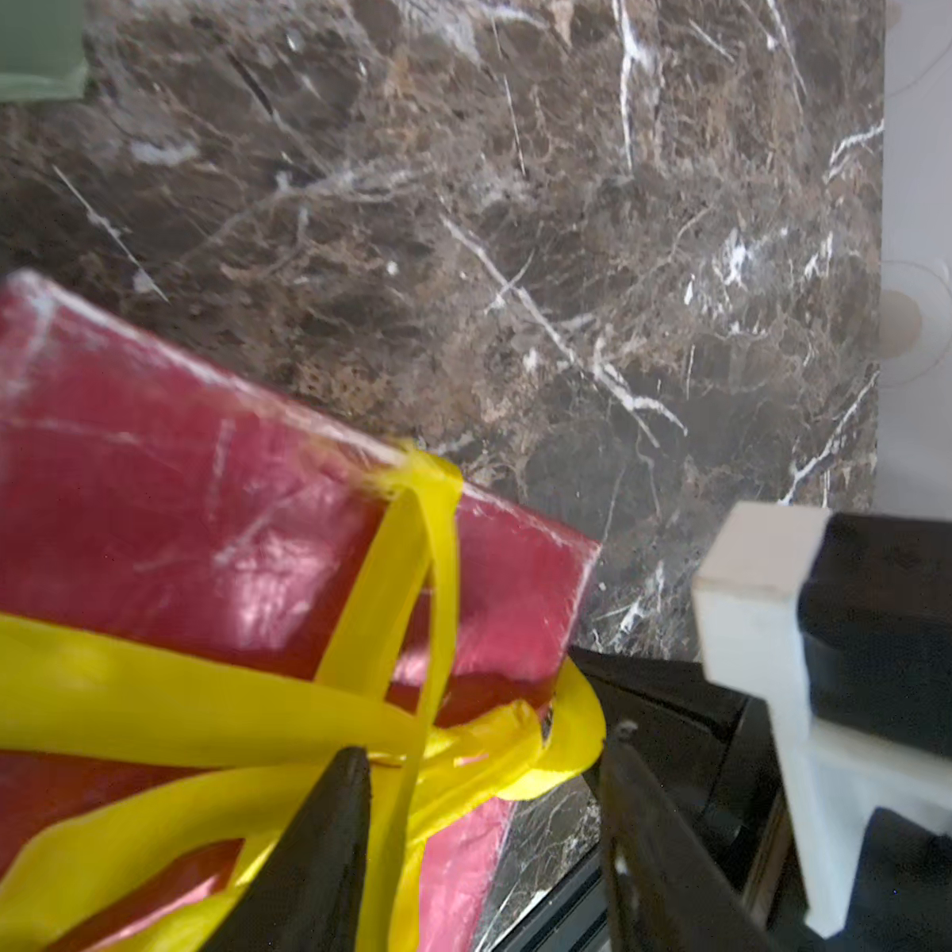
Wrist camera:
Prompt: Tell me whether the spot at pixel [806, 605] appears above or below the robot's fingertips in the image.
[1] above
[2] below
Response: [1] above

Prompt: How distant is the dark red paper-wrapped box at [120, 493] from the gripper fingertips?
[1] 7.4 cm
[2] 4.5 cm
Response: [1] 7.4 cm

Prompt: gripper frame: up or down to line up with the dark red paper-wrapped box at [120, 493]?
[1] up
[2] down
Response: [1] up

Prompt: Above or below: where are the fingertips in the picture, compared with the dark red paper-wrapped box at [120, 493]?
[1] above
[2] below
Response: [2] below

